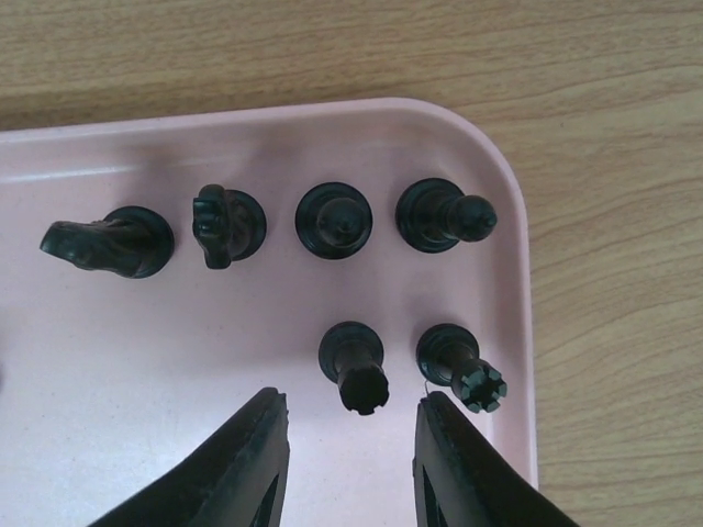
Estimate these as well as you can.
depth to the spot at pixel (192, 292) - 11.1 cm
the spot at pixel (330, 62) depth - 11.1 cm
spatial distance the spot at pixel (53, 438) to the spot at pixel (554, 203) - 15.2 cm
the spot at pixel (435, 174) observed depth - 11.4 cm
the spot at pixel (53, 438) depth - 11.2 cm
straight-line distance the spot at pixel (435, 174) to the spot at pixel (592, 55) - 5.7 cm
